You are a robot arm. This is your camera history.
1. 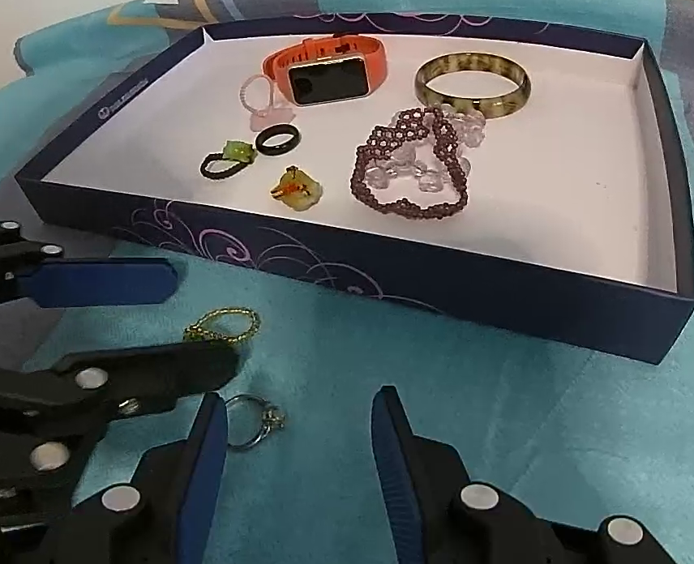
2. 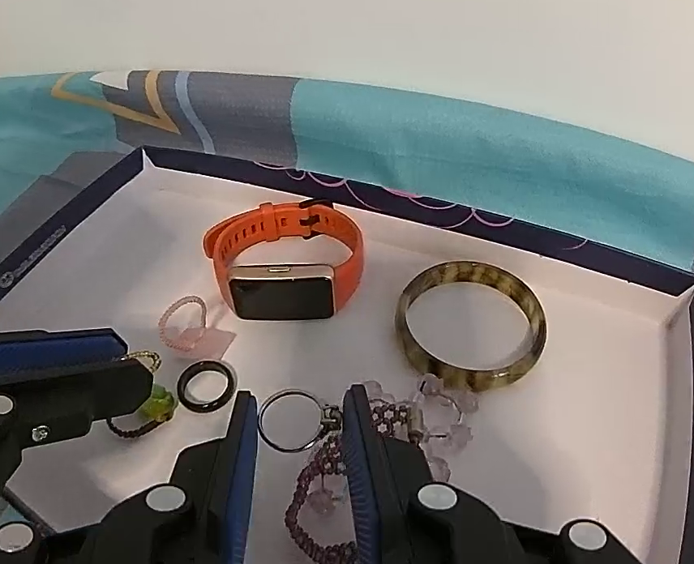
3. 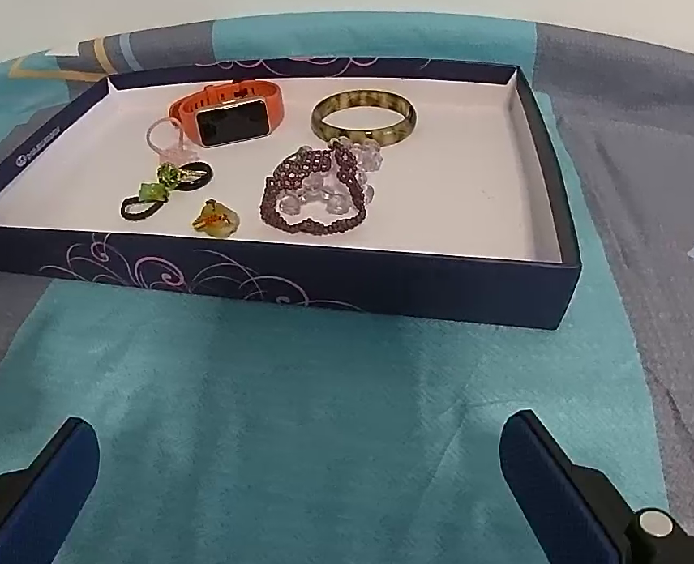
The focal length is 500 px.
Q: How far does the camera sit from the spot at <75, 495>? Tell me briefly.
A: Close to 3.5 in.
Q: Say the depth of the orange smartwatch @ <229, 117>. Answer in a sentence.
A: It's roughly 10.6 in from the lens.
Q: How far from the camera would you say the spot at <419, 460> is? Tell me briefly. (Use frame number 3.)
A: Roughly 5.5 in.
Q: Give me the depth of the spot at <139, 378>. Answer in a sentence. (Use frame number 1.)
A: It's 4.7 in away.
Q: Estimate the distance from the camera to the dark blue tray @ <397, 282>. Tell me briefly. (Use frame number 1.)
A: Somewhere near 6.0 in.
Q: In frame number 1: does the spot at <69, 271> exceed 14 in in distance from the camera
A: Nope
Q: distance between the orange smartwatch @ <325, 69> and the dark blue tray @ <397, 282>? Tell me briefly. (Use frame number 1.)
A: roughly 5.7 in
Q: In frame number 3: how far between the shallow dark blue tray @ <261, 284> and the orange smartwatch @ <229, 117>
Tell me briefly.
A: Roughly 5.3 in.
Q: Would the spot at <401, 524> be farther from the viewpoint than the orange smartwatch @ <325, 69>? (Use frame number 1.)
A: Nope
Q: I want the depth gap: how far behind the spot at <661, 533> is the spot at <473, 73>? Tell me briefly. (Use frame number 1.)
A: Looks like 6.4 in.
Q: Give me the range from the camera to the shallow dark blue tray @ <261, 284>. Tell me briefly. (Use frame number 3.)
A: 7.2 in from the camera.
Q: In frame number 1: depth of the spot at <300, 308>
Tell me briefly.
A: Somewhere near 6.7 in.
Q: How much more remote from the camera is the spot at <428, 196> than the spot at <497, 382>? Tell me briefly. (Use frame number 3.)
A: 3.0 in behind.
